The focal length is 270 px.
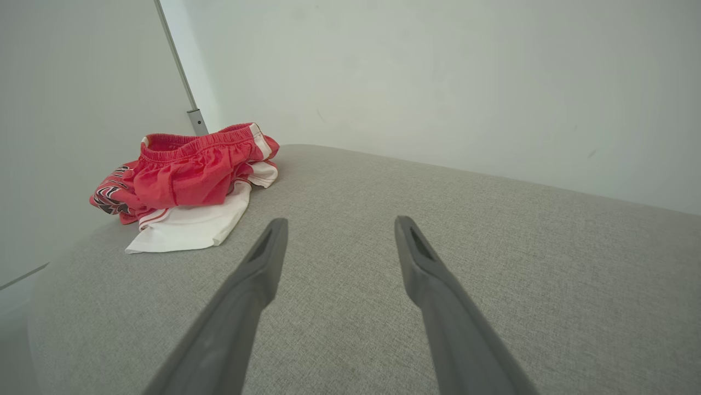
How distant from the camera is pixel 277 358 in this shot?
0.184 m

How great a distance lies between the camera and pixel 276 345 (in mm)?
192

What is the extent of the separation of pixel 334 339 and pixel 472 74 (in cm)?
51.7

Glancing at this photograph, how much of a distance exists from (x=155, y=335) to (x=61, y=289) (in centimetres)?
20.4

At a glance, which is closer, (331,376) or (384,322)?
(331,376)

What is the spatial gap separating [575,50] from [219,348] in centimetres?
56.8

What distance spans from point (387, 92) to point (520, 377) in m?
0.638

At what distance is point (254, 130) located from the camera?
0.393 meters

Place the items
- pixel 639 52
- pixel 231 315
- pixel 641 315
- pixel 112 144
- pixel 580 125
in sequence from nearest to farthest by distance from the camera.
pixel 231 315 → pixel 641 315 → pixel 639 52 → pixel 580 125 → pixel 112 144

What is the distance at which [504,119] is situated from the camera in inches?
19.22

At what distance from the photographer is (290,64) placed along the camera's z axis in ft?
2.406

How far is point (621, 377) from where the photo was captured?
13.8cm

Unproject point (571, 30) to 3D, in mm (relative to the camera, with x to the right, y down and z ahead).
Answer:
(326, -280, 379)

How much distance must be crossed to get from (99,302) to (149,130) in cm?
86.3

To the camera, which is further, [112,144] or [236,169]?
[112,144]

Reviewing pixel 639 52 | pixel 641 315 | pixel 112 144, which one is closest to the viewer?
pixel 641 315

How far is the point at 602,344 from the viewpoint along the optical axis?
0.154 metres

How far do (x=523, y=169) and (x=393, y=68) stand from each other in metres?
0.336

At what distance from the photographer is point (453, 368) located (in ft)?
0.198

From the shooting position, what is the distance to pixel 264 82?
0.827 meters

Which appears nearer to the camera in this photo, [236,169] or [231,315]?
[231,315]

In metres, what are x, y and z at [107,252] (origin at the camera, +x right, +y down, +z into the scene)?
(-0.326, 0.044, 0.344)

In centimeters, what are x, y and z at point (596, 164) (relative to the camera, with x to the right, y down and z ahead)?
(40.6, -9.2, 43.3)
